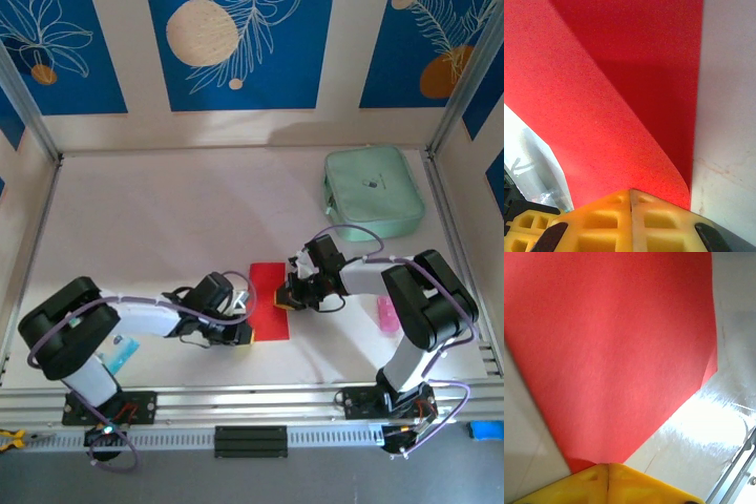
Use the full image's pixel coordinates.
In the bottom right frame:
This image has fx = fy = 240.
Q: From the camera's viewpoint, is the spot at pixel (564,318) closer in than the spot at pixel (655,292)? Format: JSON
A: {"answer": true}
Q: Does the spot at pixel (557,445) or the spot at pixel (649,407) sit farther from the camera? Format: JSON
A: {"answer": "spot at pixel (649,407)"}
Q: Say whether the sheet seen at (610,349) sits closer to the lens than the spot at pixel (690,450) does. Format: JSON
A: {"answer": true}
